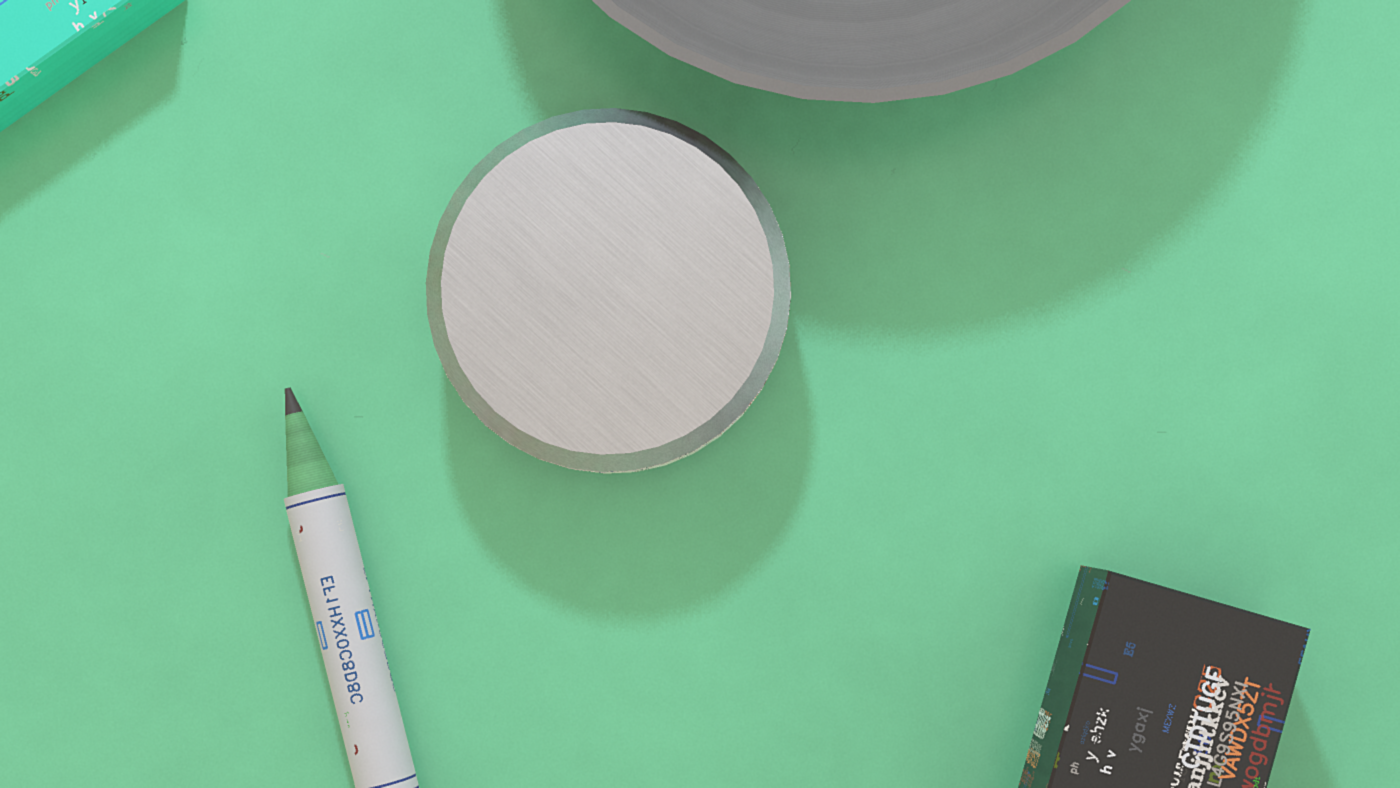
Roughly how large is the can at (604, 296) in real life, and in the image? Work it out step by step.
True size: about 8.4 cm
Edges: (527, 452), (689, 128)
Size in pixels = sqrt((689 - 527)^2 + (452 - 128)^2) = 362 px
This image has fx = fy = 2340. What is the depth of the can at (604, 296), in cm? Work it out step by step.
Depth = focal length * true size / size in pixels = 2340 * 8.4 / 362 = 54.3 cm
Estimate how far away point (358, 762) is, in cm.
55.7
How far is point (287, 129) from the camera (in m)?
0.577
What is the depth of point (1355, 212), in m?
0.576
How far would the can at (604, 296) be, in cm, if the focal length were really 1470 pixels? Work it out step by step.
Depth = focal length * true size / size in pixels = 1470 * 8.4 / 362 = 34.1 cm
